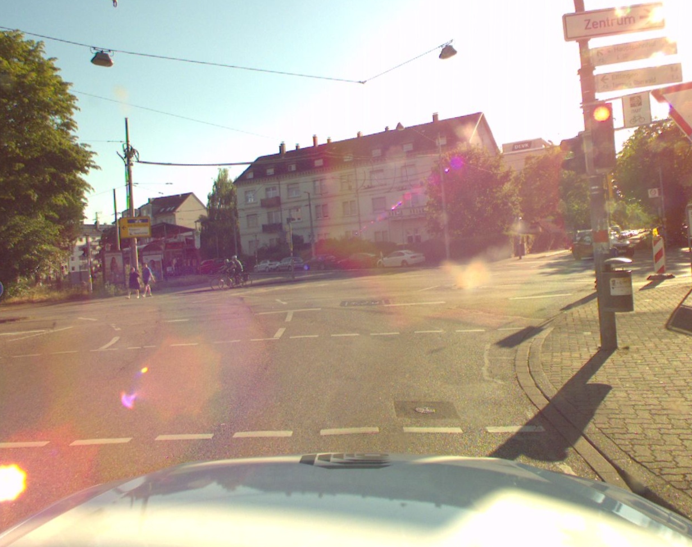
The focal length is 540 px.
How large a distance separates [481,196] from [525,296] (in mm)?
35344

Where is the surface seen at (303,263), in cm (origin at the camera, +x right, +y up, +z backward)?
(-455, 107, -5701)

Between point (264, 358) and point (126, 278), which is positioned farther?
point (126, 278)

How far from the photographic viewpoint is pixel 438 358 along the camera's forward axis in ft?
24.2

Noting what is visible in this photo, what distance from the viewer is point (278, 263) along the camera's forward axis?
199 ft

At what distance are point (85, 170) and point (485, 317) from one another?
2901cm

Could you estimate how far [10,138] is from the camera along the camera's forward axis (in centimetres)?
2791

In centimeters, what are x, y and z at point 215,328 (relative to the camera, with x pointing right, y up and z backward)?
(-267, -110, -1111)

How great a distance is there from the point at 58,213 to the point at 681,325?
124 feet

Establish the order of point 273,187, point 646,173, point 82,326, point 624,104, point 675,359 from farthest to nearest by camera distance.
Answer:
point 273,187 > point 646,173 > point 82,326 > point 624,104 > point 675,359

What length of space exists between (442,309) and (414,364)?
5.21m

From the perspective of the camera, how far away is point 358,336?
9.06 metres

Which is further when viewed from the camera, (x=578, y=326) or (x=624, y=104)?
(x=578, y=326)

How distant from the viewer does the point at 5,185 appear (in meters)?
28.0

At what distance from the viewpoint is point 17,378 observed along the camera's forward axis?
745 cm

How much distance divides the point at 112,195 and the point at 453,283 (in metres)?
35.8

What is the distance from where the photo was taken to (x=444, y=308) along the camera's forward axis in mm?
12223

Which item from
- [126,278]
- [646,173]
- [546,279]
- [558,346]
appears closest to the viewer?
[558,346]

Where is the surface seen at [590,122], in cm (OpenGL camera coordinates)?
(308, 189, -684)

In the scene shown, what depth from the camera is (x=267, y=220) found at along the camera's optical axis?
260 ft

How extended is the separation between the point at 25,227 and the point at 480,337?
29.6 m

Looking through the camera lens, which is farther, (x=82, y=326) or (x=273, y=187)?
(x=273, y=187)

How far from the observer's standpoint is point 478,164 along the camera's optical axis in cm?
4771
